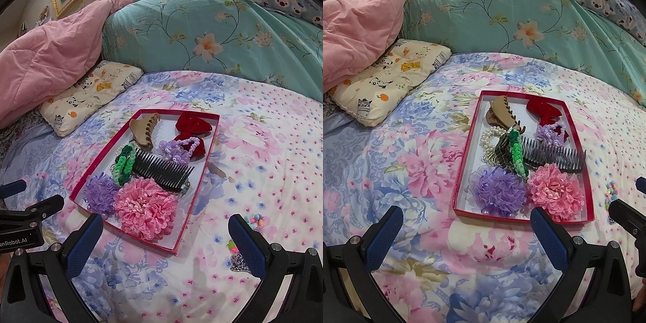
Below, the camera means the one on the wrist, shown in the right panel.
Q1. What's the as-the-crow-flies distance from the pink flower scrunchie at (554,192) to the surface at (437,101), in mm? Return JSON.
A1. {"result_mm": 334}

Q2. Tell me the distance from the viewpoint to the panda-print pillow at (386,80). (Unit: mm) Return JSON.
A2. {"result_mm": 352}

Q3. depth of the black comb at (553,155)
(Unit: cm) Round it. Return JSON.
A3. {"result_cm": 24}

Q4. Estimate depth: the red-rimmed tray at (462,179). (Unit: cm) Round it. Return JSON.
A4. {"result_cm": 23}

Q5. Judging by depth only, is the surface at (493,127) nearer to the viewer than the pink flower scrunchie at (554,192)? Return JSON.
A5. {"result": false}

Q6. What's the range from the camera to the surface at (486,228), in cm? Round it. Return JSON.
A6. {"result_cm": 20}

